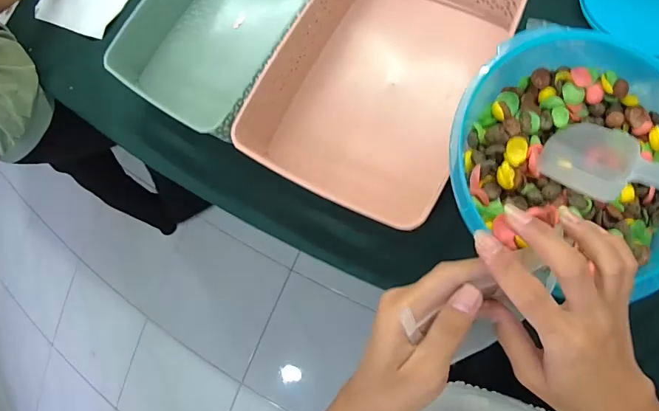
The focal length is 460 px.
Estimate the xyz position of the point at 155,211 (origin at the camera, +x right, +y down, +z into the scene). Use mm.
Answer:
(-544, 34, 1340)

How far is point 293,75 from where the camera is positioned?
20.52 inches

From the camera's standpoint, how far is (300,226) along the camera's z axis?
0.53 metres

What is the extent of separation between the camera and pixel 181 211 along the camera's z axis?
1.38 metres

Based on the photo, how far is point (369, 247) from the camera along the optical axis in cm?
50.6

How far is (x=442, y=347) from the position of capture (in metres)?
0.22

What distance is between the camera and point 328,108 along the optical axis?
0.53 m

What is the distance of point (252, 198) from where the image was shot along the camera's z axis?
55.1 cm

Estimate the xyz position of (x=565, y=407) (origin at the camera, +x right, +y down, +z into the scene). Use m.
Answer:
(0.119, 0.116, 0.205)

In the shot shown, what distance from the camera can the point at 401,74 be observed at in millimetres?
517

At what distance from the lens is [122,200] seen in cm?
124.8

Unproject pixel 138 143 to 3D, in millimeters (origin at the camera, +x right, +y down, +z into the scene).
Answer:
(-276, -77, 603)
